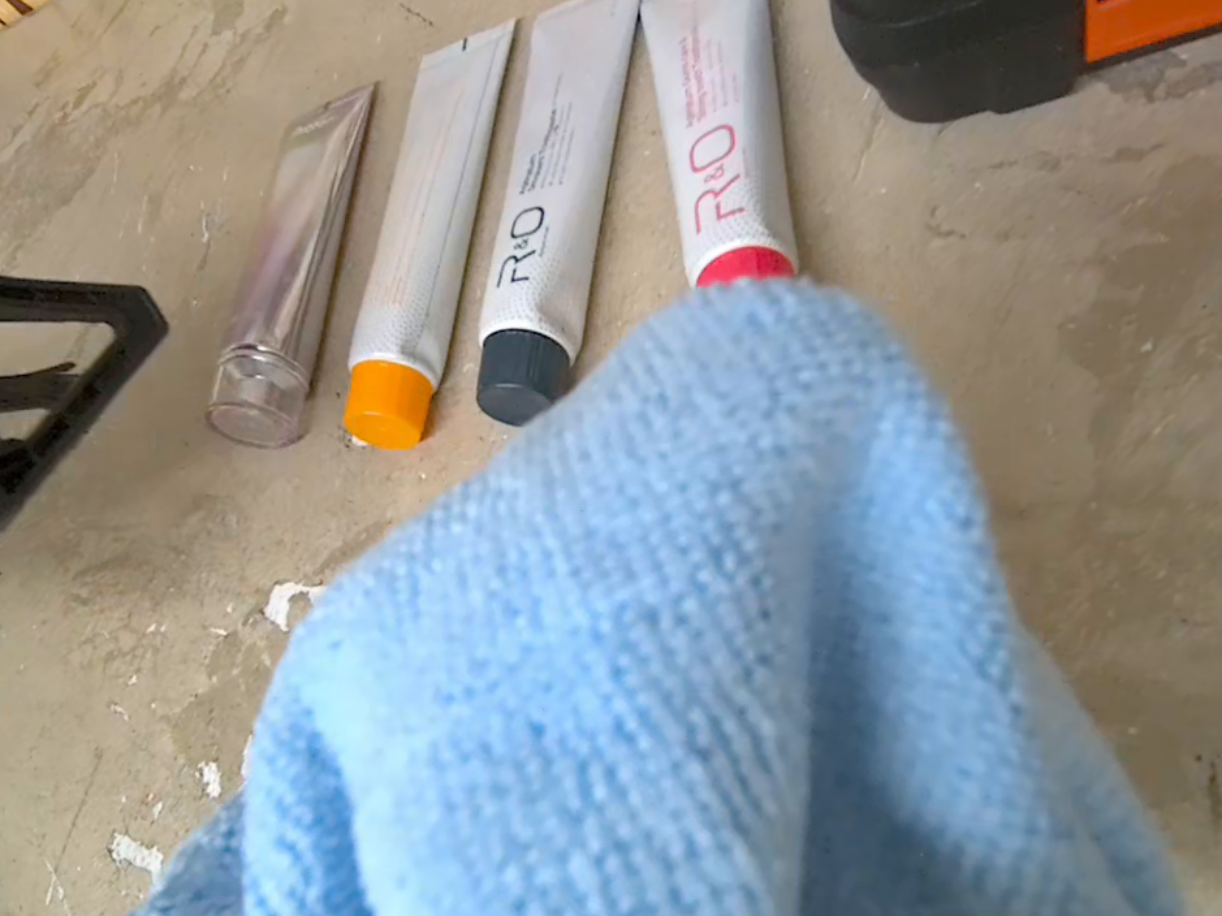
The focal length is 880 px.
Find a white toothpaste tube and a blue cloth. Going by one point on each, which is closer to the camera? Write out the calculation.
White toothpaste tube: at (706, 1), depth ≈ 29.6 cm
Blue cloth: at (689, 832), depth ≈ 6.4 cm
Compare the depths: 6.4 < 29.6
Answer: blue cloth
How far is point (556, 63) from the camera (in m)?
0.322
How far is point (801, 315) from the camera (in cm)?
8.1
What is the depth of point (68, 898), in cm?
34.1
